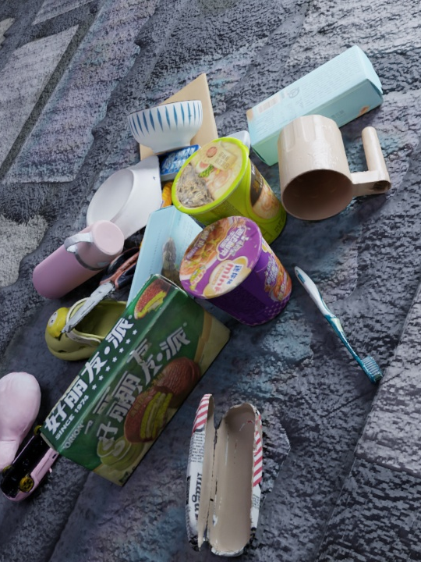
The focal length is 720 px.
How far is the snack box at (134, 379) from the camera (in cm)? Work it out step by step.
Opposite edges: (194, 299), (76, 463)
Real size ~ 24.5 cm
Size in pixels = sqrt((194 - 76)**2 + (463 - 299)**2) = 202 px
Distance from the camera = focal length * real size / size in pixels = 720 * 24.5 / 202 = 87.3 cm
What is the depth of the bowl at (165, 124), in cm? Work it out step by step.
Opposite edges: (129, 129), (202, 109)
Real size ~ 11.7 cm
Size in pixels = sqrt((202 - 129)**2 + (129 - 109)**2) = 76 px
Distance from the camera = focal length * real size / size in pixels = 720 * 11.7 / 76 = 110.8 cm
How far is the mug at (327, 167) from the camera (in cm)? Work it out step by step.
Opposite edges: (278, 168), (387, 169)
Real size ~ 13.2 cm
Size in pixels = sqrt((387 - 278)**2 + (169 - 168)**2) = 109 px
Distance from the camera = focal length * real size / size in pixels = 720 * 13.2 / 109 = 87.2 cm
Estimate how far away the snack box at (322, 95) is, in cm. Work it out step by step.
Opposite edges: (251, 145), (378, 75)
Real size ~ 19.3 cm
Size in pixels = sqrt((378 - 251)**2 + (145 - 75)**2) = 145 px
Distance from the camera = focal length * real size / size in pixels = 720 * 19.3 / 145 = 95.8 cm
